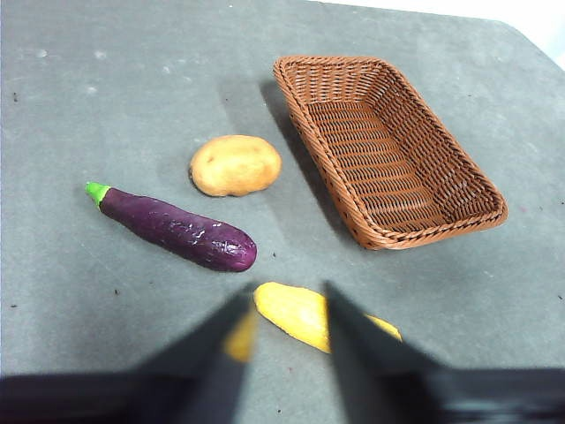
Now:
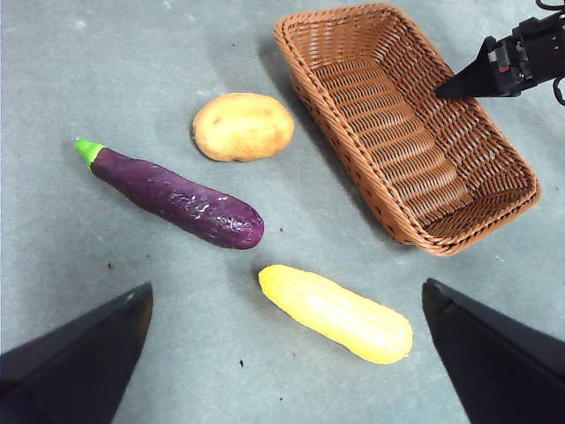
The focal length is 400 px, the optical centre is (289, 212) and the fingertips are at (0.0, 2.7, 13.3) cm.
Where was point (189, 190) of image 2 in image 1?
[186, 219]
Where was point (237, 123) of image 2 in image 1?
[228, 160]
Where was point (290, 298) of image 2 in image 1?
[283, 312]
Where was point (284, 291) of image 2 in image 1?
[277, 306]
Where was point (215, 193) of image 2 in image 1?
[210, 221]
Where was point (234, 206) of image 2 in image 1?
[227, 231]
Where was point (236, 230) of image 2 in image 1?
[230, 253]
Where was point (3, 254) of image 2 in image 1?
[21, 285]
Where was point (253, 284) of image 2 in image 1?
[249, 304]
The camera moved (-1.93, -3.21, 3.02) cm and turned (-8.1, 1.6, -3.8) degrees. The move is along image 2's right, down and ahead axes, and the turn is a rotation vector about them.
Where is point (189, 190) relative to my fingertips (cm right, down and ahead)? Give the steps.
In image 1: (186, 219)
Lens distortion: small
With the camera's turn undone = (186, 219) rotated by (8.1, -1.6, 3.8) degrees = (175, 155)
Shift in y = 155 - 190 = -35 px
Pixels from centre = 155 - 212 = -57 px
Depth = (focal length * move down - pixels from centre * move ahead) / shift = (400 * (-3.21) - (-57) * 3.02) / (-35) = (-1284 - (-172.14)) / (-35) = -1111.86 / (-35) = 31.8 cm
Right of the camera = (x - centre x) * depth / focal length = (189 - 289) * 31.8 / 400 = -8.0 cm
Down from the camera = (y - centre y) * depth / focal length = (190 - 212) * 31.8 / 400 = -1.7 cm
From the fingertips = (right, down, depth) - fingertips = (-8.0, -1.7, 31.8) - (0.0, 2.7, 13.3) = (-8.0, -4.4, 18.5) cm
Between the fingers? no
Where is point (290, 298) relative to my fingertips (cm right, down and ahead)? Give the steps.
In image 1: (283, 312)
Lens distortion: small
With the camera's turn undone = (283, 312) rotated by (8.1, -1.6, 3.8) degrees = (267, 253)
Shift in y = 253 - 298 = -45 px
Pixels from centre = 253 - 212 = 41 px
Depth = (focal length * move down - pixels from centre * move ahead) / shift = (400 * (-3.21) - 41 * 3.02) / (-45) = (-1284 - 123.82) / (-45) = -1407.82 / (-45) = 31.3 cm
Right of the camera = (x - centre x) * depth / focal length = (290 - 289) * 31.3 / 400 = 0.1 cm
Down from the camera = (y - centre y) * depth / focal length = (298 - 212) * 31.3 / 400 = 6.7 cm
From the fingertips = (right, down, depth) - fingertips = (0.1, 6.7, 31.3) - (0.0, 2.7, 13.3) = (0.1, 4.0, 18.0) cm
Between the fingers? no
